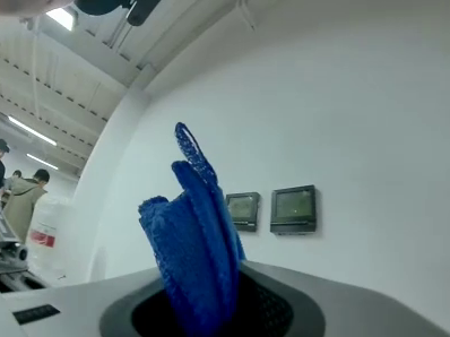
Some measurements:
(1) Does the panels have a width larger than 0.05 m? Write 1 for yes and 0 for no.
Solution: 1
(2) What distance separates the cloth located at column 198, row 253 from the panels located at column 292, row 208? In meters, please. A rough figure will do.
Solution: 0.28 m
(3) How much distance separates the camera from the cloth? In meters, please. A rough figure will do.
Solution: Around 0.07 m.
